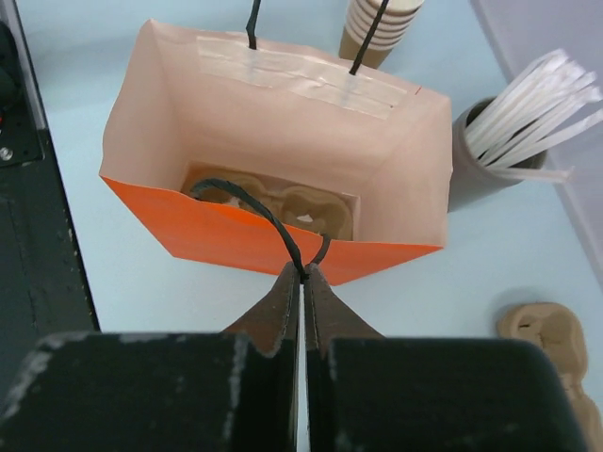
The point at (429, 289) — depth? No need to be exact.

52 cm

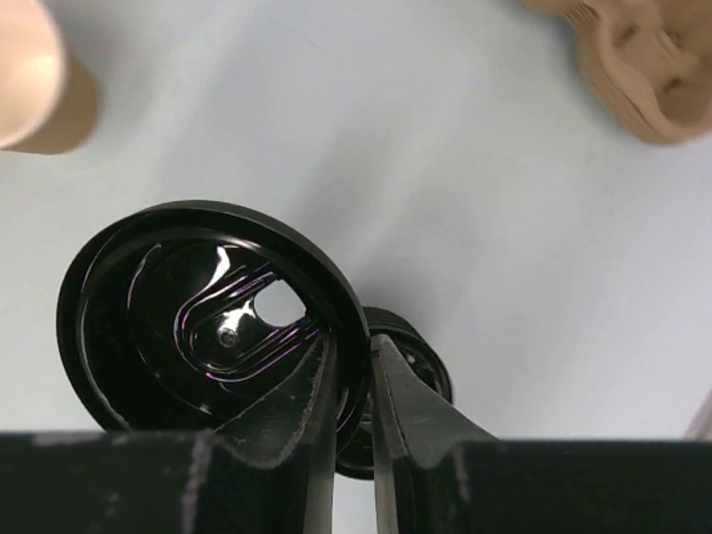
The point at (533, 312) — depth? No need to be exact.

37 cm

